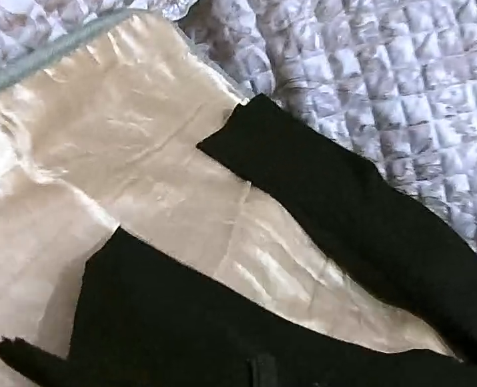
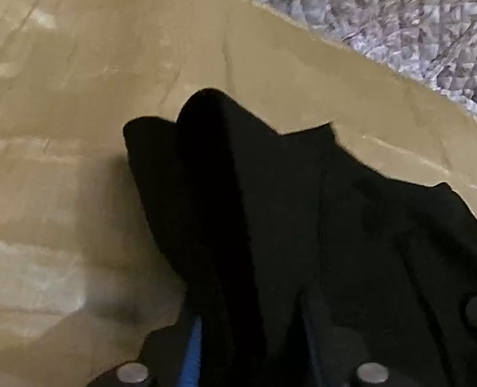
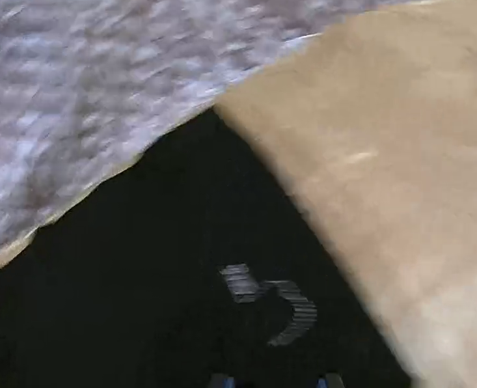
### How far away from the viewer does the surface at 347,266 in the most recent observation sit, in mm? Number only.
200

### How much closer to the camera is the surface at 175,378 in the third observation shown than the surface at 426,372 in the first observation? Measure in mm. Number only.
34

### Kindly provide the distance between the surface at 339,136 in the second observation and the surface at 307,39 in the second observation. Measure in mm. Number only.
151

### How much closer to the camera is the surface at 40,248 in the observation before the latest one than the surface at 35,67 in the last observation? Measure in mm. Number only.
309

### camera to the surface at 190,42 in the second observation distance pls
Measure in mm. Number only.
272

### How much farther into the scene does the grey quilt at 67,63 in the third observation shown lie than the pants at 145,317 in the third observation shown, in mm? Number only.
210

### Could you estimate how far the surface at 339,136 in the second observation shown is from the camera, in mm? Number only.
292

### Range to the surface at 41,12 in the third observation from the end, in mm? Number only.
247

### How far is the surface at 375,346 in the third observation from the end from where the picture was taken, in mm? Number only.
249

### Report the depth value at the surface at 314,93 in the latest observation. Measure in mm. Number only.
367

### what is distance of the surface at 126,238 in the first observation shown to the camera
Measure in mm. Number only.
206

